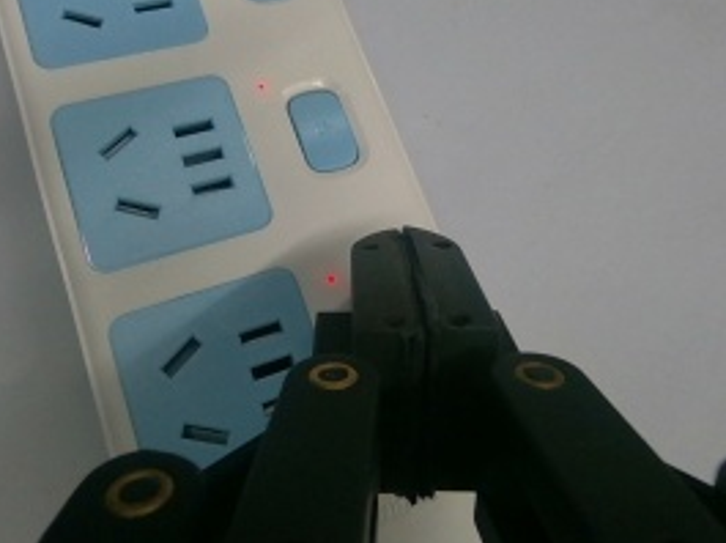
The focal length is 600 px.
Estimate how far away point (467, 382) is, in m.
0.078
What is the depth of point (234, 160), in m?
0.116
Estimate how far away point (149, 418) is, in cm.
10.0
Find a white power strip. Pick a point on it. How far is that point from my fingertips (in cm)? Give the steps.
Where the fingertips would meet: pixel (396, 281), depth ≈ 11.4 cm
White power strip: pixel (223, 165), depth ≈ 11.5 cm
Forward = object depth - fingertip depth = 11.5 - 11.4 = 0.1 cm
Right of the fingertips ≈ -3.3 cm
Down from the fingertips ≈ -2.2 cm
Total distance = √(forward² + right² + down²) = √(0.1² + (-3.3)² + (-2.2)²) = 4.0 cm
